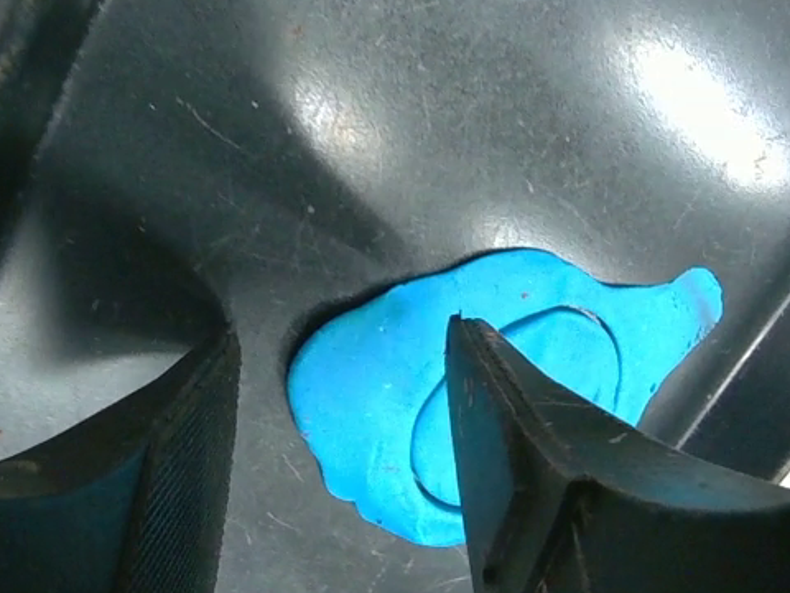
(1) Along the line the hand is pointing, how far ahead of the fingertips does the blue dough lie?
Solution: About 0.023 metres
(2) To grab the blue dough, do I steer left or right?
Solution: Right
